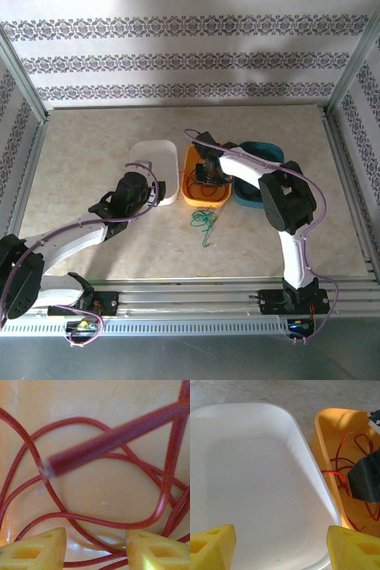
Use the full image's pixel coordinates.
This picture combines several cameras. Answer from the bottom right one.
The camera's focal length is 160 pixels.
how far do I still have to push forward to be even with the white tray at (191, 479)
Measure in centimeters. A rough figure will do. 9 centimeters
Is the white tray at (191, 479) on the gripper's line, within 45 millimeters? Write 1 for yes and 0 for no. 0
